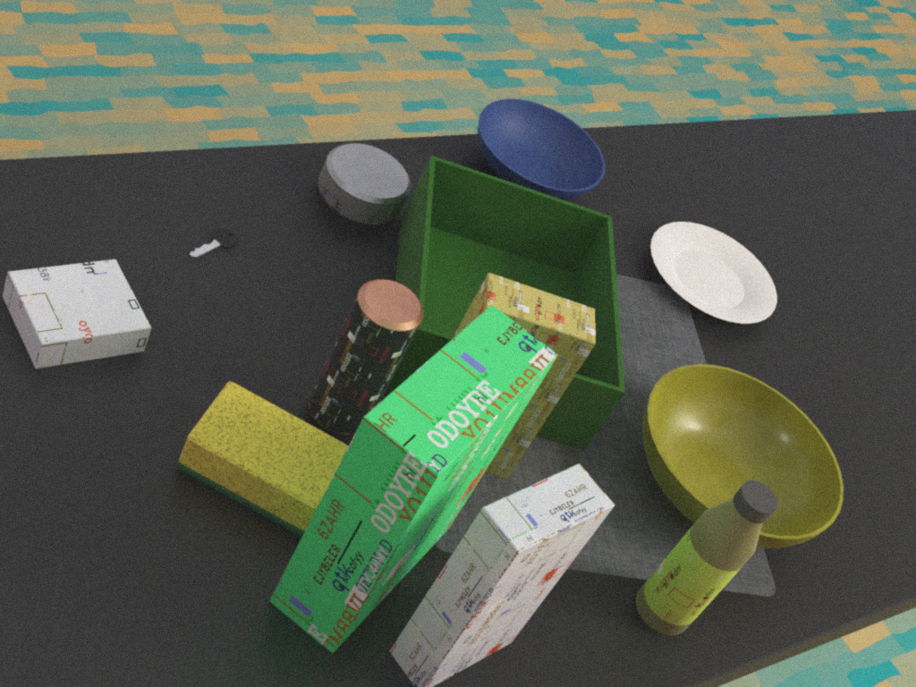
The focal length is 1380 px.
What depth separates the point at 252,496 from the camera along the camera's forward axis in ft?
3.355

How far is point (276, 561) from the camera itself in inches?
39.72

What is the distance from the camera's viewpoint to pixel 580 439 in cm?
120.1

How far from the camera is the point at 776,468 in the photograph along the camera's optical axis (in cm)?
126.7

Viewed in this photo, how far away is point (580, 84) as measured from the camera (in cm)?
325.8

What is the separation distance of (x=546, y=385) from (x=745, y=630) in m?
0.273

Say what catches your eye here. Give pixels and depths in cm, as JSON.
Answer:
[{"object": "box", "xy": [410, 474], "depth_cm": 84.7}, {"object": "sponge", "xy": [262, 457], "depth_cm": 102.0}]

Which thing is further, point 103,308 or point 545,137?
point 545,137

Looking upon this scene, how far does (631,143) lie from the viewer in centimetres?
159.1

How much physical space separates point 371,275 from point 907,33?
3.393 m

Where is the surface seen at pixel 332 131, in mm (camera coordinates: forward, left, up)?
(2766, 252, 427)

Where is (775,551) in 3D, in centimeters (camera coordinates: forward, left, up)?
(121.6, -28.0, -18.4)

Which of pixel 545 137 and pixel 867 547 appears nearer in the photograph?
pixel 867 547

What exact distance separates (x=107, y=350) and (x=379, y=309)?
0.721ft

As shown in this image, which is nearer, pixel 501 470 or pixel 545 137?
pixel 501 470

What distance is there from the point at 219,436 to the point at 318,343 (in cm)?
18.3

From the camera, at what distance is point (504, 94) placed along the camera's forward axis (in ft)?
10.177

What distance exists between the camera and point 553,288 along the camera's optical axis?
1.346 m
